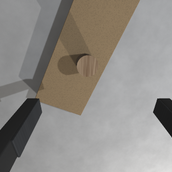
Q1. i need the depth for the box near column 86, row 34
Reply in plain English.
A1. It's roughly 206 millimetres from the lens.

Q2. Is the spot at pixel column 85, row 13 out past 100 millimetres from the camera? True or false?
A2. True.

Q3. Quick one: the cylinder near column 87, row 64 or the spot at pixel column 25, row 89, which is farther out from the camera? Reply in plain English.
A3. The spot at pixel column 25, row 89 is farther.

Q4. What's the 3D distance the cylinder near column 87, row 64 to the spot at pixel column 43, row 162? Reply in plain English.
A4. About 303 millimetres, straight-line.

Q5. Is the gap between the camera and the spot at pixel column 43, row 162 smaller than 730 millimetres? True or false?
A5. True.

